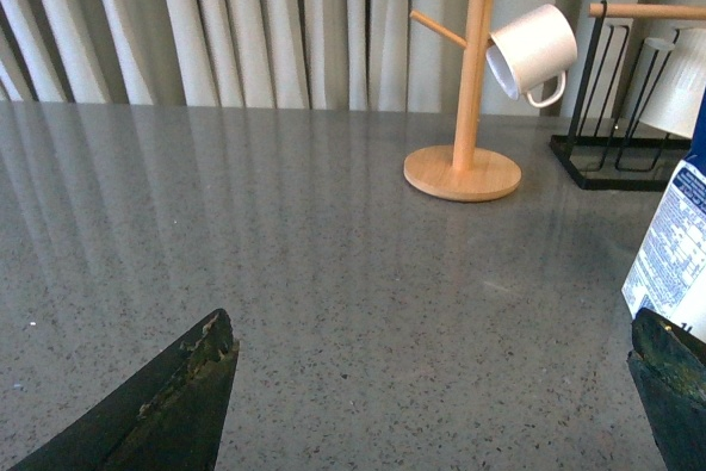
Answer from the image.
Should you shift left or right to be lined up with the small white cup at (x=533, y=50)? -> right
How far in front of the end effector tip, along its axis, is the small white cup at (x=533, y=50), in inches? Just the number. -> 14.9
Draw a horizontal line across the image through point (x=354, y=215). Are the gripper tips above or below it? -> below
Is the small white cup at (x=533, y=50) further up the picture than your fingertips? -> yes
